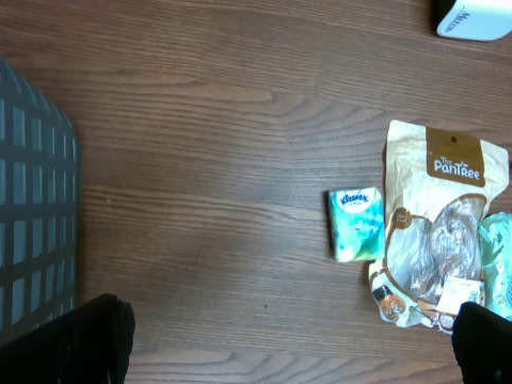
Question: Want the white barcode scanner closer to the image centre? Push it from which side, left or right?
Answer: right

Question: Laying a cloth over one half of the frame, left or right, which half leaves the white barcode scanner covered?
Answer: right

